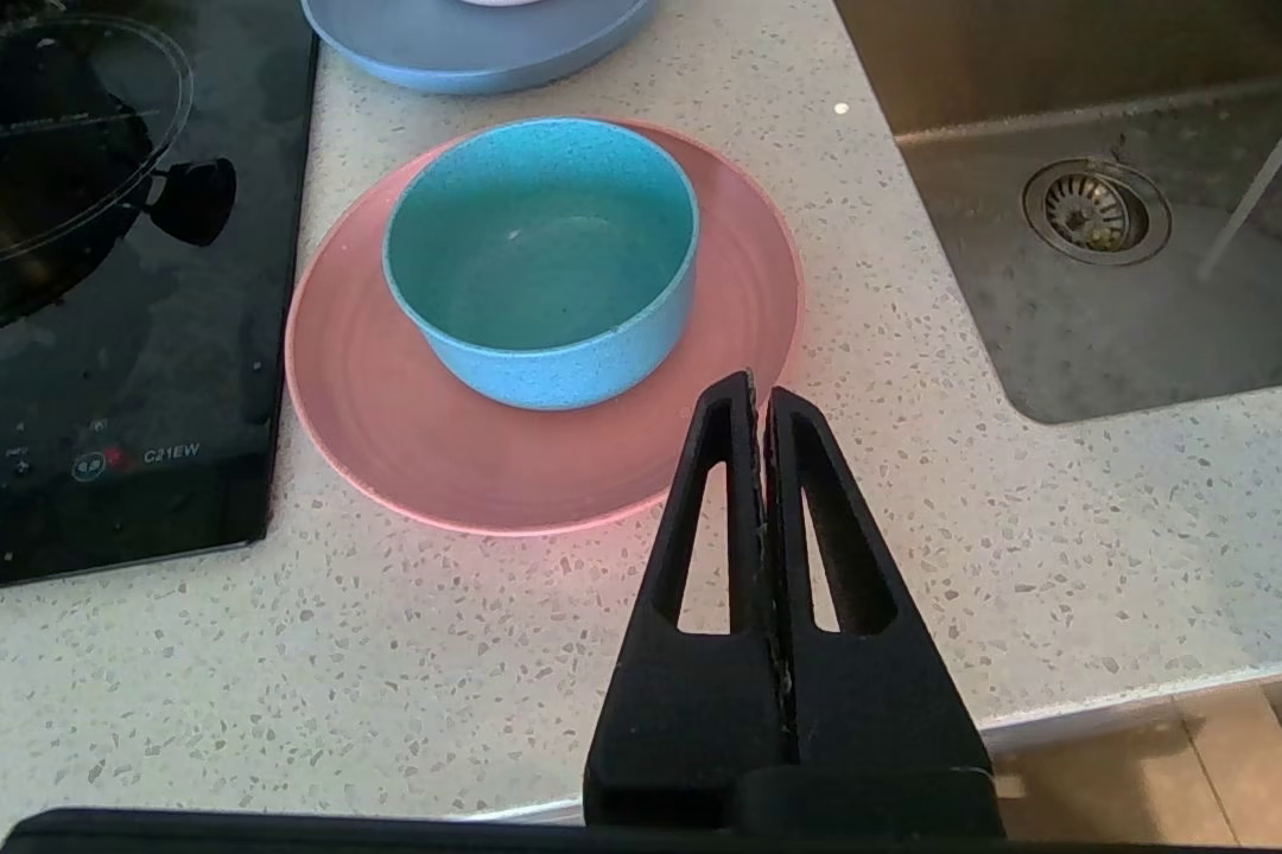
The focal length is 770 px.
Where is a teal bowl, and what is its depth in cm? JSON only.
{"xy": [540, 256], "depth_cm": 34.4}
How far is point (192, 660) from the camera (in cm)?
28.7
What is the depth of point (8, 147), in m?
0.411
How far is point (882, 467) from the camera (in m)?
0.302
